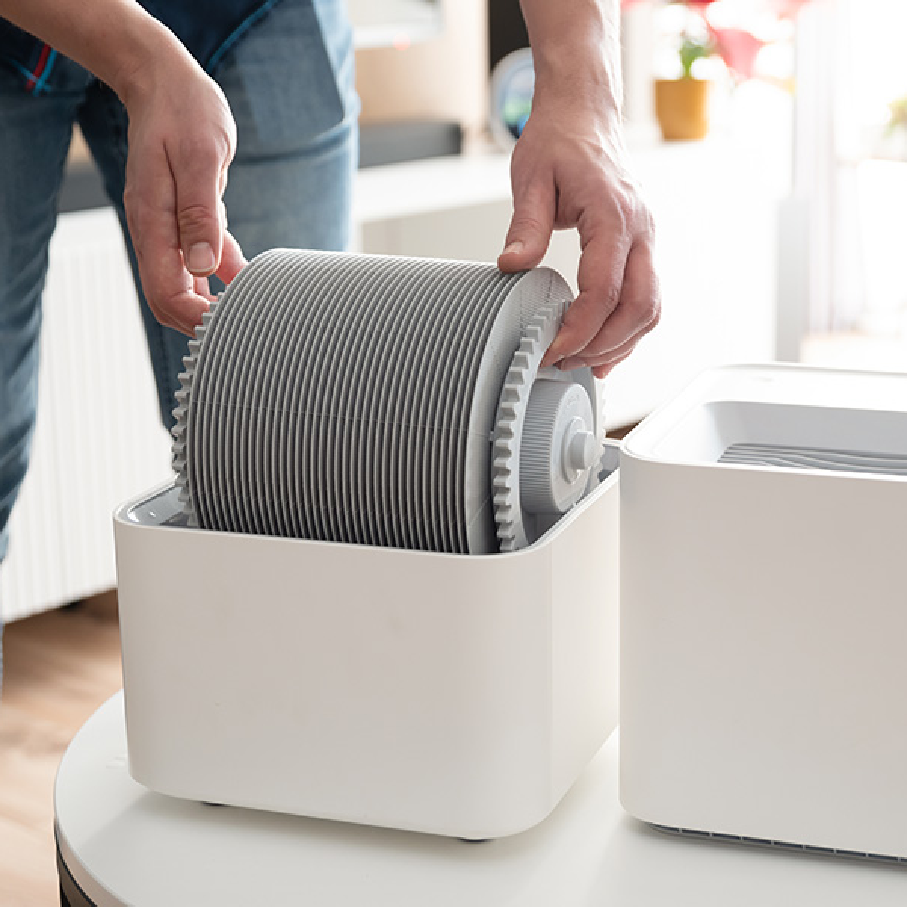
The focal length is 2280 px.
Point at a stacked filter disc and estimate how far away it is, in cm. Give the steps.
Position in the image: (383, 404)
Edges: (180, 398), (597, 413)
Apparent size = sqrt((597 - 180)**2 + (413 - 398)**2) = 417 px
True size ~ 24.6 cm
Distance = focal length * true size / apparent size = 2280 * 24.6 / 417 = 134.5 cm
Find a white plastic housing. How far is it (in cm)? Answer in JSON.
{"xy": [860, 616], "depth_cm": 128.3}
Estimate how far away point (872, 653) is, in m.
1.287
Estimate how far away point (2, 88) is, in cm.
172.8
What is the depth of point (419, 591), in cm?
129.8
